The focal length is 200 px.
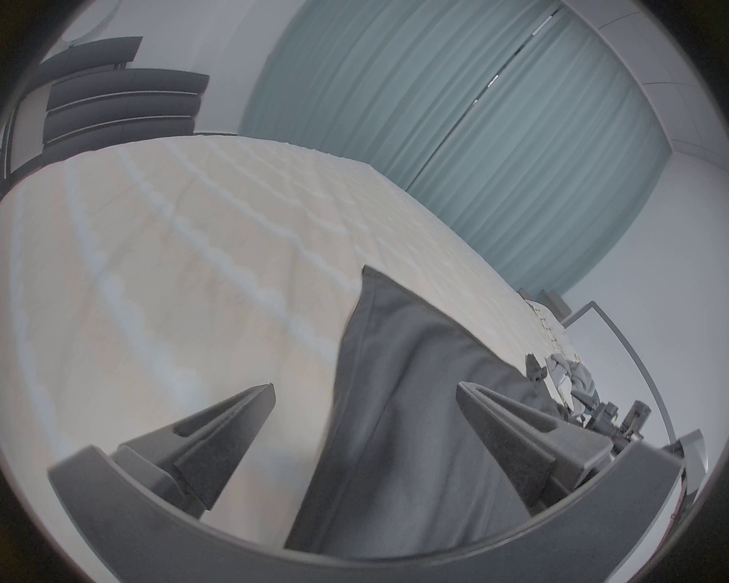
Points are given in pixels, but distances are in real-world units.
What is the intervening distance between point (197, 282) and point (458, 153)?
1532 mm

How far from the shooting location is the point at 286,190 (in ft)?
0.88

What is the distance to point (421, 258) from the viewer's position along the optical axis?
0.38 m

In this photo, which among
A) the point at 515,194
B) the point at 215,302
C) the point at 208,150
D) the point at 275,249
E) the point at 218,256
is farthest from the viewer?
the point at 515,194

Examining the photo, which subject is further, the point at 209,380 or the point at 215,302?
the point at 215,302

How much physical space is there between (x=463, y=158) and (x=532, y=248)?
906 mm

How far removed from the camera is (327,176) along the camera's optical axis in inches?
16.68

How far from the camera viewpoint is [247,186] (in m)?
0.22

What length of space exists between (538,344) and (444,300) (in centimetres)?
64.2

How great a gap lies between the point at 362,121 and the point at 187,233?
62.65 inches

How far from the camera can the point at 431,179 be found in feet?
3.99

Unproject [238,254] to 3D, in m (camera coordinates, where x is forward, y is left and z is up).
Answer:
(0.146, 0.105, 0.032)

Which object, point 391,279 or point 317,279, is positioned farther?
point 391,279

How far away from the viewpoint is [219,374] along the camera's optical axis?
8.8 cm

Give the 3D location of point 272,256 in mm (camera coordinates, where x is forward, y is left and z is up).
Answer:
(167, 82, 33)

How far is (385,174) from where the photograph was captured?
1.32 metres

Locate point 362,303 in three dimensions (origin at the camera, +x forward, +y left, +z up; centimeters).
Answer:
(18.1, 0.1, -1.0)

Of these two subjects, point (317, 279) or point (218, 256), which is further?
point (317, 279)

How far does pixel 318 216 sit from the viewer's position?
0.863ft

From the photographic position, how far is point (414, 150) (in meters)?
1.17

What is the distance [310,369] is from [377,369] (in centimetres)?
5.0

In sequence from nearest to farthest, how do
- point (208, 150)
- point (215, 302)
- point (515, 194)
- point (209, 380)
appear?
1. point (209, 380)
2. point (215, 302)
3. point (208, 150)
4. point (515, 194)

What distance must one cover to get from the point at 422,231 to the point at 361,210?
0.24m
